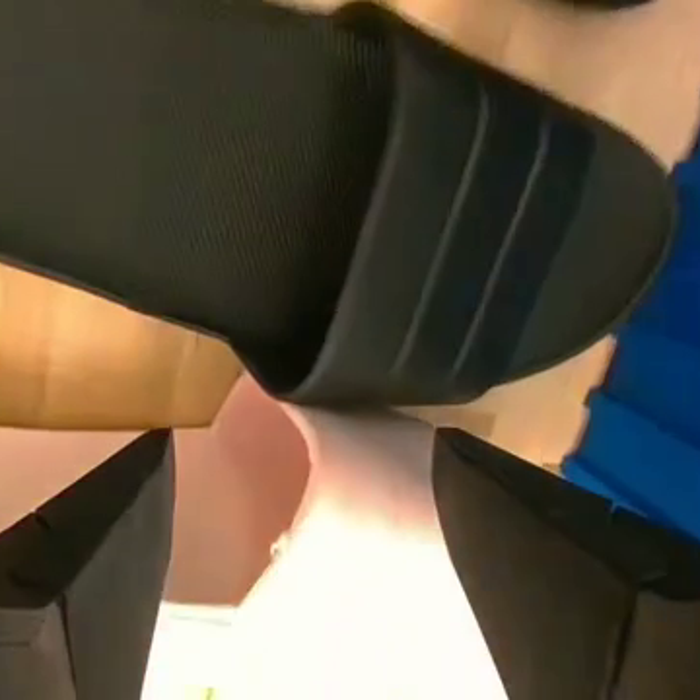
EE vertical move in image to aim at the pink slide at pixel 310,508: down
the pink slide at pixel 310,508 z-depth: 14.3 centimeters
